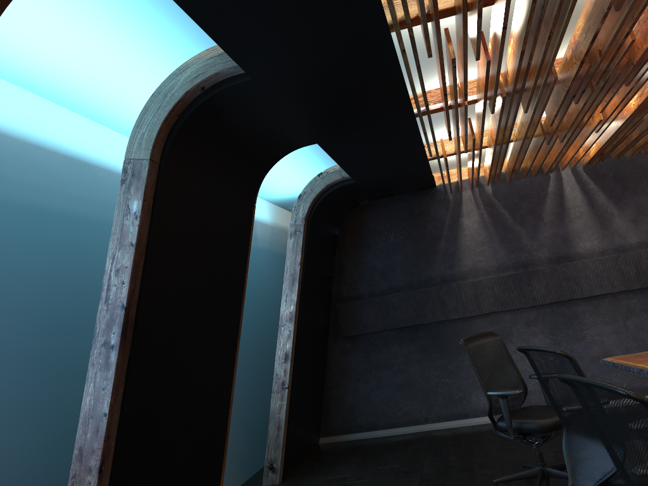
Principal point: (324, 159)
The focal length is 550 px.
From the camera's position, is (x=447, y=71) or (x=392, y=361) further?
(x=392, y=361)

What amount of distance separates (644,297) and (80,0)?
6996mm

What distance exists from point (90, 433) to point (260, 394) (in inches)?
172

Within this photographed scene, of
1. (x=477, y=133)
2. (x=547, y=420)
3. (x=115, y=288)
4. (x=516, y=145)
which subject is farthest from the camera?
(x=516, y=145)

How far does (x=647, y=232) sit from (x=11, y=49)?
23.6 ft

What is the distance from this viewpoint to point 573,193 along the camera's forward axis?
733 cm

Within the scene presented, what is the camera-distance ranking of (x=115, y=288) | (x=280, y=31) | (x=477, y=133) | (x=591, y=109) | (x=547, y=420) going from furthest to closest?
(x=477, y=133) → (x=591, y=109) → (x=547, y=420) → (x=115, y=288) → (x=280, y=31)

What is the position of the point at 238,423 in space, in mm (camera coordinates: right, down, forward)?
(-974, 2991, 6306)

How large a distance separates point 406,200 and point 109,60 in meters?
4.92

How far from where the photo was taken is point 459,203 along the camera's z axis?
25.1 feet

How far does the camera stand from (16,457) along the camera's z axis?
3344 mm

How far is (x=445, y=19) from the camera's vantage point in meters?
4.18

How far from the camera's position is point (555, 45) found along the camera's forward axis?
3356 millimetres

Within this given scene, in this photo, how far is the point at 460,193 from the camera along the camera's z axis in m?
7.69

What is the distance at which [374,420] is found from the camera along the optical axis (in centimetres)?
729

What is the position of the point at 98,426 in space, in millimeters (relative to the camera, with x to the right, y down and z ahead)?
(-1220, 1441, 3002)

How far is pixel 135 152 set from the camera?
334 centimetres

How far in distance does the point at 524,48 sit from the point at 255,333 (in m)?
5.47

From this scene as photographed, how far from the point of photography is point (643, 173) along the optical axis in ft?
23.5

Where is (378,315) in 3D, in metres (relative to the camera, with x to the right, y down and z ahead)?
(0.74, 2.12, 7.56)

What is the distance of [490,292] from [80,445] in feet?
18.2

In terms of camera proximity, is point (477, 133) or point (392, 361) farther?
point (392, 361)
